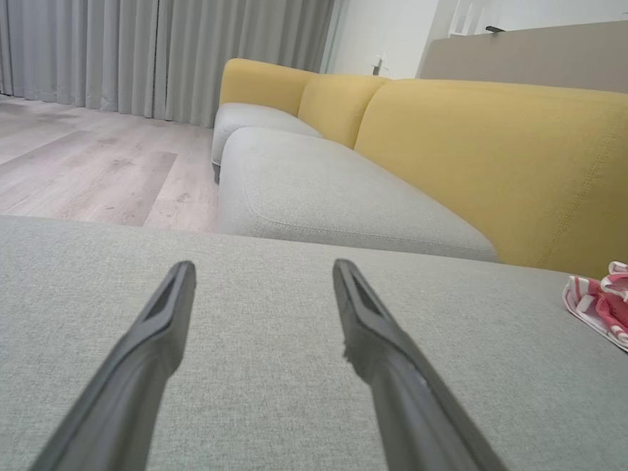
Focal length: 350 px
Which is the more faraway one, the spot at pixel [130, 117] or the spot at pixel [482, 156]? Use a full sentence.
=> Of the spot at pixel [130, 117] and the spot at pixel [482, 156], the one sitting further away is the spot at pixel [130, 117].
Which is the more faraway one, the spot at pixel [236, 60] or the spot at pixel [358, 407]? Use a full sentence.
=> Of the spot at pixel [236, 60] and the spot at pixel [358, 407], the one sitting further away is the spot at pixel [236, 60].
Which is the more faraway one, the spot at pixel [64, 193] or the spot at pixel [81, 66]? Use a full sentence.
=> Of the spot at pixel [64, 193] and the spot at pixel [81, 66], the one sitting further away is the spot at pixel [81, 66].
What distance separates the spot at pixel [276, 88] from the camera, in m? Round it. Use a full sentence.
=> The picture puts the spot at pixel [276, 88] at a depth of 2.6m.
